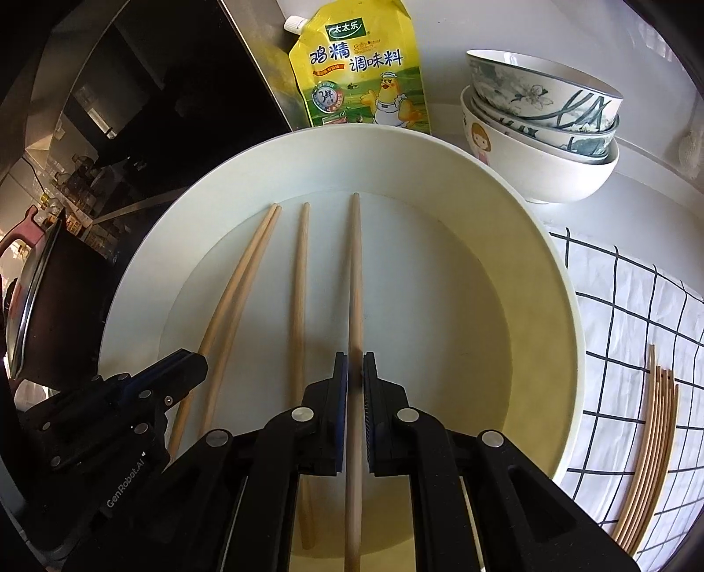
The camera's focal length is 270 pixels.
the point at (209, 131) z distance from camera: 23 centimeters.
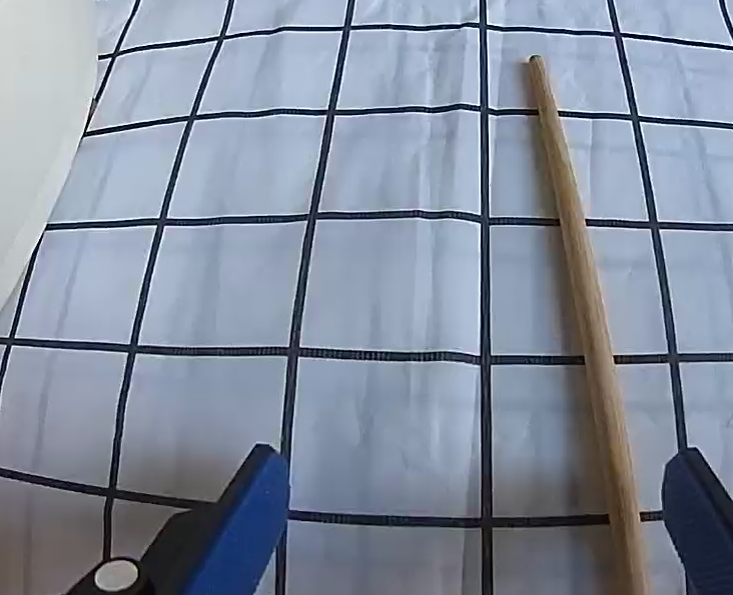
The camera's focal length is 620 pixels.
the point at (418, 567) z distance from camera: 13 centimeters.
